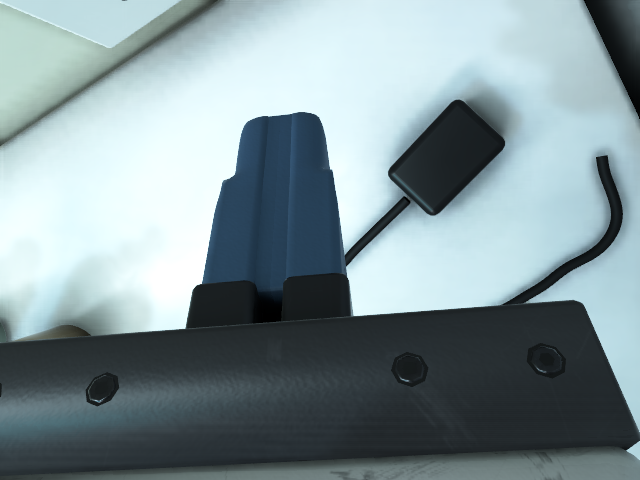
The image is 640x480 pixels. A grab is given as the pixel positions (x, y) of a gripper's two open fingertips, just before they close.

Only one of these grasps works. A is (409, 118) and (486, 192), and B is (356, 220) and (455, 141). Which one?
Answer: A

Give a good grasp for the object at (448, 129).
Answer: [[405, 125], [480, 194]]

